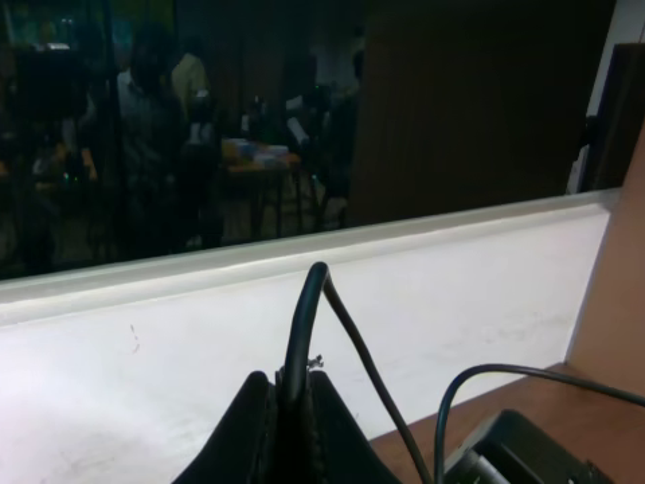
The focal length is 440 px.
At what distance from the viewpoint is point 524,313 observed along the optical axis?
874mm

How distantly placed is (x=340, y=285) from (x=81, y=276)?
1.072ft

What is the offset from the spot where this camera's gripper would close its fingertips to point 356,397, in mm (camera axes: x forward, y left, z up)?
(608, -62, -214)

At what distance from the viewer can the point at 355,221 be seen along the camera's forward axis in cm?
67.7

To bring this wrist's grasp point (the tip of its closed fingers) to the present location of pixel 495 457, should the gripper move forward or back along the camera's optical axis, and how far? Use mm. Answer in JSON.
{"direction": "forward", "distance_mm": 158}

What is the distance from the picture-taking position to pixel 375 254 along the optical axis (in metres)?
0.63

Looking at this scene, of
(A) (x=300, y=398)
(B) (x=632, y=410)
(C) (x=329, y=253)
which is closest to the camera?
(A) (x=300, y=398)

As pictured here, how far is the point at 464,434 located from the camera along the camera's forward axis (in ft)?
2.62

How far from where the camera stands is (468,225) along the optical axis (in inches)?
28.99

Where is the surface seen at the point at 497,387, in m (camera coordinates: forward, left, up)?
(0.923, -0.359, -0.300)

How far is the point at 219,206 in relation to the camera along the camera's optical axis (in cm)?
55.8

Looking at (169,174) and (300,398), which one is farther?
(169,174)

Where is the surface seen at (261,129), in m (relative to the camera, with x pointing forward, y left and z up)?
(0.553, 0.079, 0.143)

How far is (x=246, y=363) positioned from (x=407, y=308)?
271 millimetres

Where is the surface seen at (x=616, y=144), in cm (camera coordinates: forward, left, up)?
(86.7, -55.5, 18.5)

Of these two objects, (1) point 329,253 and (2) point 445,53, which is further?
(2) point 445,53

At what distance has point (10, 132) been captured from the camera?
413 millimetres

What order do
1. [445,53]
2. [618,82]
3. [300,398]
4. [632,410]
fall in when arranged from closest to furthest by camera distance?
[300,398], [445,53], [618,82], [632,410]

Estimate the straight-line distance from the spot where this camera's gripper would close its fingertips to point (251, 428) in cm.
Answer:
2.9

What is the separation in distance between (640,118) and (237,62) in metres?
0.78

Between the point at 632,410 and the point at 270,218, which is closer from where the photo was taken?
the point at 270,218

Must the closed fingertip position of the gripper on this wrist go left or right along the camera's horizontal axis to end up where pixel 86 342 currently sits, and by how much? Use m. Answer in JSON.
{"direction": "left", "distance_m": 0.245}

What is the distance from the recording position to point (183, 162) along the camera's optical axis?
1.691 ft

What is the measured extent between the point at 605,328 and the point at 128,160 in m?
0.97

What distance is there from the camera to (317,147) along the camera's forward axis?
0.60 m

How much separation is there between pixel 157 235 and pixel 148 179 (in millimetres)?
72

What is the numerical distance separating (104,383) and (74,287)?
0.12 metres
